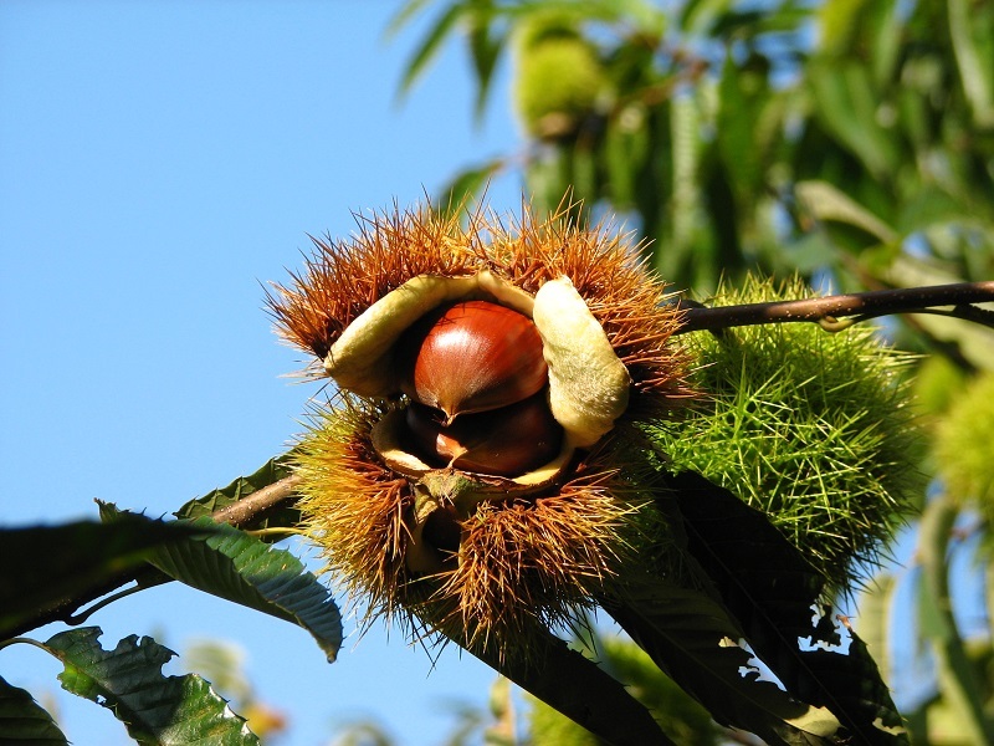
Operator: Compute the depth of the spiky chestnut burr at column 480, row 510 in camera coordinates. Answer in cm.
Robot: Maybe 33.2 centimeters.
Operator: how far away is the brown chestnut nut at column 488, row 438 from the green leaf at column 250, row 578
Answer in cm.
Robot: I'd say 5.3 centimeters.
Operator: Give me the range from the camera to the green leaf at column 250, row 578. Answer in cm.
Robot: It's roughly 32.8 centimeters from the lens.
